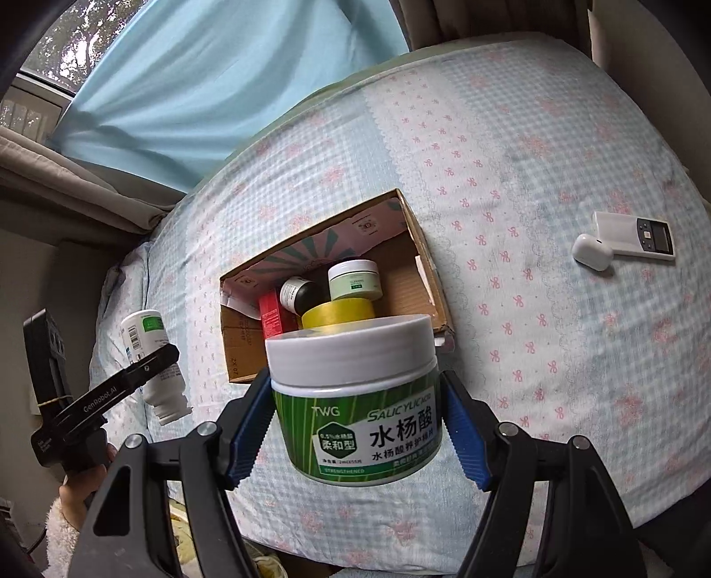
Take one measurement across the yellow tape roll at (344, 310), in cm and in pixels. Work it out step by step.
Real size ~ 8.9 cm
Opposite edges: (301, 317), (372, 306)
Size in pixels = sqrt((372 - 301)**2 + (317 - 306)**2) = 72 px
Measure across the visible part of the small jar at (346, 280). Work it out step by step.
Real size ~ 6.6 cm
Opposite edges: (328, 280), (379, 280)
Size in pixels = 379 - 328 = 51 px
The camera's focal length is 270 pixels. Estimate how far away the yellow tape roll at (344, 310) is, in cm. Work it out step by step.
Distance from the camera = focal length * real size / size in pixels = 270 * 8.9 / 72 = 33.4 cm
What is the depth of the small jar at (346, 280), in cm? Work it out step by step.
Distance from the camera = focal length * real size / size in pixels = 270 * 6.6 / 51 = 34.9 cm
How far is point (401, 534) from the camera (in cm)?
29.4
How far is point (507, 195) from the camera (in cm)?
32.1
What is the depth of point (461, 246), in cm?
34.8
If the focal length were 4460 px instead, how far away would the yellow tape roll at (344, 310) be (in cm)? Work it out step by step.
Distance from the camera = focal length * real size / size in pixels = 4460 * 8.9 / 72 = 551.3 cm
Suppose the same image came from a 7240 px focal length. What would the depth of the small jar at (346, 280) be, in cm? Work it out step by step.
Distance from the camera = focal length * real size / size in pixels = 7240 * 6.6 / 51 = 936.9 cm
